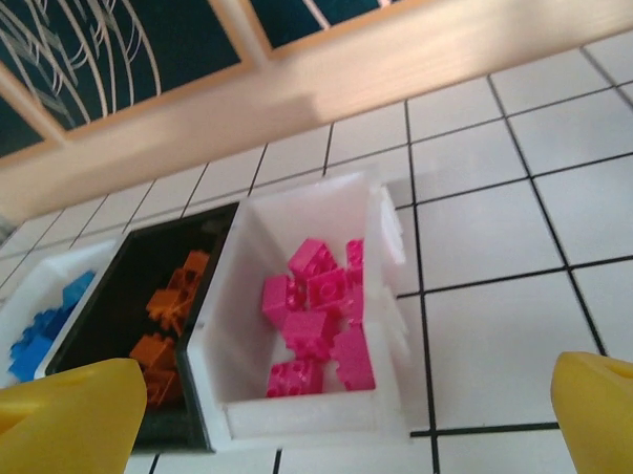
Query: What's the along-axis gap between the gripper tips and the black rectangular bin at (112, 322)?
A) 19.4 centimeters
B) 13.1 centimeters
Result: A
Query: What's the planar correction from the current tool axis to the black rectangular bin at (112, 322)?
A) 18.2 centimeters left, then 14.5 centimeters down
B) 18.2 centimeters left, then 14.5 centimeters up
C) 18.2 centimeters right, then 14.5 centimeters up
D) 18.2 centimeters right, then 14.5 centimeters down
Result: A
